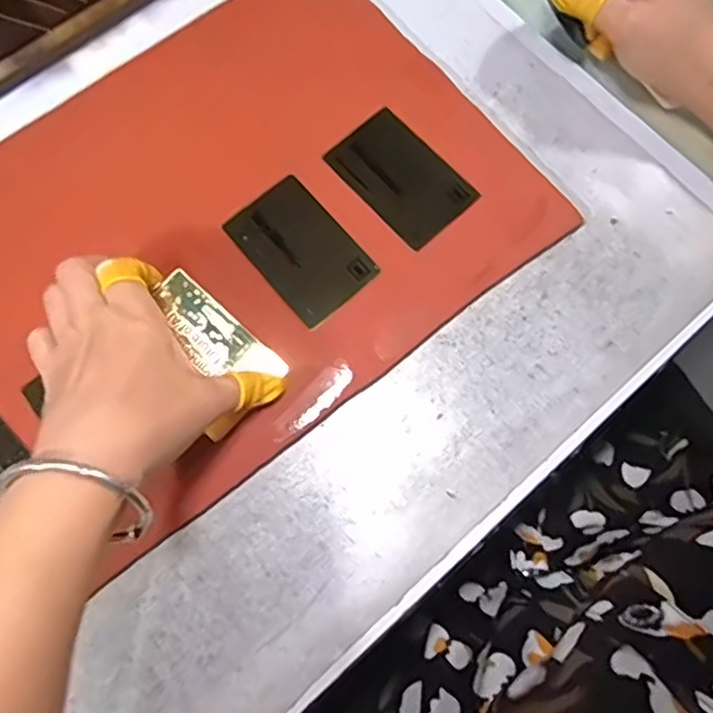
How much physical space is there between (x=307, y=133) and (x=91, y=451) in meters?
0.23

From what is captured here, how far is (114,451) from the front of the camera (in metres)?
0.27

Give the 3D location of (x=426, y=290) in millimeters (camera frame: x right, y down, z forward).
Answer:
(40, -38, 365)

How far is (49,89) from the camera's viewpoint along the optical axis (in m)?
0.42

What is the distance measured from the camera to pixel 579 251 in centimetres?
37.0

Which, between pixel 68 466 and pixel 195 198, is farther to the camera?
pixel 195 198

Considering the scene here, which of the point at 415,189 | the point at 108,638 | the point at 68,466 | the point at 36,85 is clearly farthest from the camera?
the point at 36,85

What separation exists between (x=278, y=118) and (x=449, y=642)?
0.34 meters

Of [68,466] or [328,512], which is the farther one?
[328,512]

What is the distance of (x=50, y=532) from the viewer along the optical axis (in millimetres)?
250

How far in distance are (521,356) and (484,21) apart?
0.23 m

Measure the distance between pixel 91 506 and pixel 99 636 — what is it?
12.0cm

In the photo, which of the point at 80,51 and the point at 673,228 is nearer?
the point at 673,228

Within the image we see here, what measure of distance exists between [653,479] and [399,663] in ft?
0.71

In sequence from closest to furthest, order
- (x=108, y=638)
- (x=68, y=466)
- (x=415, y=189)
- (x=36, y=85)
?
(x=68, y=466), (x=108, y=638), (x=415, y=189), (x=36, y=85)

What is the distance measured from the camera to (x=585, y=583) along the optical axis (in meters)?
0.36

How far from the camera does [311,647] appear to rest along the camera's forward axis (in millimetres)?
334

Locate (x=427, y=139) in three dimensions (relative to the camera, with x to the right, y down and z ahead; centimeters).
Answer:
(4.3, -13.2, 38.4)

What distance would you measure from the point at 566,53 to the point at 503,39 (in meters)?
0.04

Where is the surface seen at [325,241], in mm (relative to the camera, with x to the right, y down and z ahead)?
(-18, -67, 373)

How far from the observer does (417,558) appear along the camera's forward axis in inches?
13.42

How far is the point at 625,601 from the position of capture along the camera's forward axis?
23.0cm

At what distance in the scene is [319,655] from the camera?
0.33 metres
